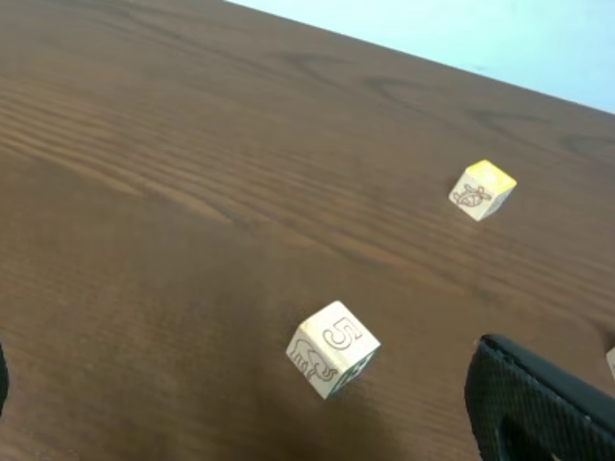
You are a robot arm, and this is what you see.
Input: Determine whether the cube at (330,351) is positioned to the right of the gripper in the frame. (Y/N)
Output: Y
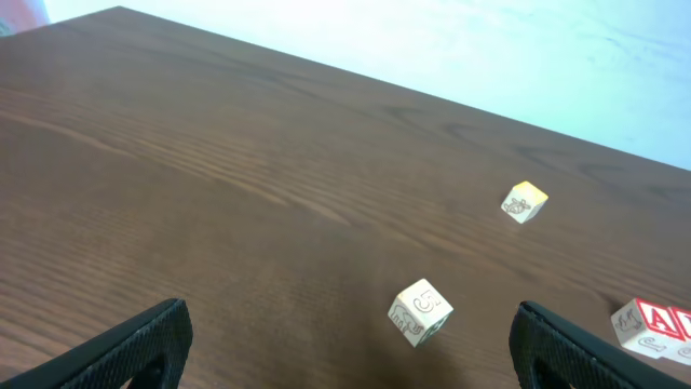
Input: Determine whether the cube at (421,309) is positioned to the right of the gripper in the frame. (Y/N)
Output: Y
